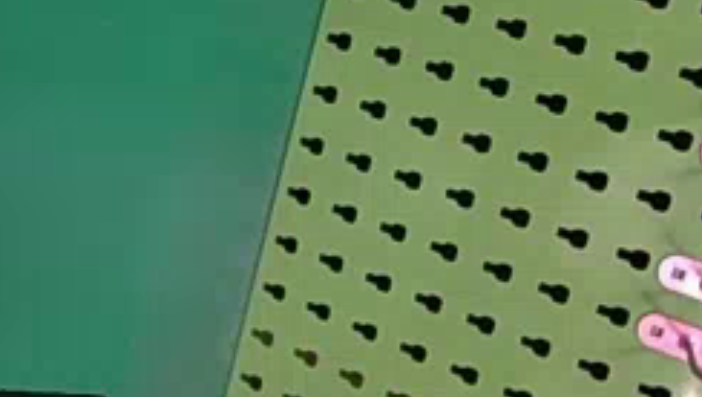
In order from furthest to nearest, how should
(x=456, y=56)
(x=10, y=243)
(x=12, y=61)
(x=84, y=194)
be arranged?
(x=456, y=56) > (x=84, y=194) > (x=10, y=243) > (x=12, y=61)

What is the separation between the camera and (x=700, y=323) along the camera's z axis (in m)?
0.529

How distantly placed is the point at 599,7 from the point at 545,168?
0.159 metres

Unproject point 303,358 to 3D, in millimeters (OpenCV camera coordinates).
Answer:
(-51, 178, 717)

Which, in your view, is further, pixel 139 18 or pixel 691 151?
pixel 691 151

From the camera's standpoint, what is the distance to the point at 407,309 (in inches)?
25.63

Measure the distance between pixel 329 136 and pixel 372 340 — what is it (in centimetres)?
22.3

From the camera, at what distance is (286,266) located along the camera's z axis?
708 mm

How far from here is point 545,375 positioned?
59.6cm

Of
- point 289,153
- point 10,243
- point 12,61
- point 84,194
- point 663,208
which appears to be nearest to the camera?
point 12,61

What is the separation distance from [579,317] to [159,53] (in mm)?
434

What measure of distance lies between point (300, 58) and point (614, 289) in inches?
15.20

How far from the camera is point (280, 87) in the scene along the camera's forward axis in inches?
25.12

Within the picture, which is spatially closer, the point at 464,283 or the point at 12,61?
the point at 12,61

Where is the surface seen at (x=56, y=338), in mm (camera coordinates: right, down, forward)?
(-218, 103, 493)

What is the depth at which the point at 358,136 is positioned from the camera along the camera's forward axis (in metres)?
0.653

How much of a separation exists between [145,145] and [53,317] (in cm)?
14.2

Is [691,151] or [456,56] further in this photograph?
[456,56]

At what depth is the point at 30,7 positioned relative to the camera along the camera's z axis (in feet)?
1.219

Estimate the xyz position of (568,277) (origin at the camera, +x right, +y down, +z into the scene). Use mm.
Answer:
(206, 75, 576)

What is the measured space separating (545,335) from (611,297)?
2.89 inches

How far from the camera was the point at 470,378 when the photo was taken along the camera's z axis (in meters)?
0.643

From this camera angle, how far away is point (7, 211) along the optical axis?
0.413 meters
